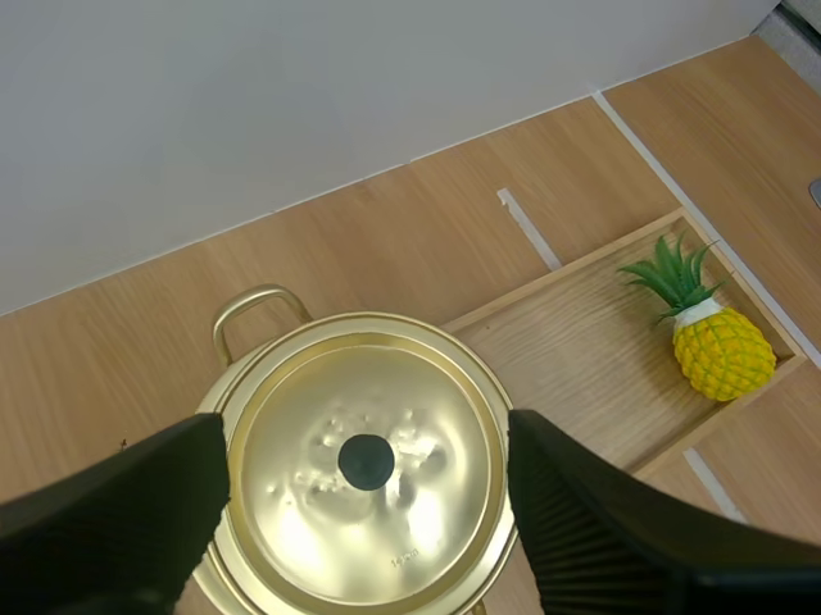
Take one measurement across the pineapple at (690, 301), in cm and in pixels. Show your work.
Physical size ≈ 12.2 cm
Edge pixels: (655, 244), (747, 392)
Size in pixels = √((747 − 655)² + (392 − 244)²) = 174 px
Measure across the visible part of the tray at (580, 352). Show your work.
Physical size ≈ 15.9 cm
Edge pixels: (567, 265), (701, 439)
Size in pixels = √((701 − 567)² + (439 − 265)²) = 220 px
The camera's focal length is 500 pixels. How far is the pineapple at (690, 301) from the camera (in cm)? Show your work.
Depth = focal length × physical size ÷ size in pixels = 500 × 12.2 ÷ 174 = 35.1 cm
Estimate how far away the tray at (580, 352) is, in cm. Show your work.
Depth = focal length × physical size ÷ size in pixels = 500 × 15.9 ÷ 220 = 36.1 cm
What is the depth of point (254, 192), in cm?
35.8
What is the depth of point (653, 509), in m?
0.069
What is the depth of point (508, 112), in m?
0.453
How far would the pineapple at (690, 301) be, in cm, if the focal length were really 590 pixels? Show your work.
Depth = focal length × physical size ÷ size in pixels = 590 × 12.2 ÷ 174 = 41.4 cm
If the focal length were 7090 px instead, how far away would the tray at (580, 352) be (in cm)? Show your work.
Depth = focal length × physical size ÷ size in pixels = 7090 × 15.9 ÷ 220 = 512.4 cm
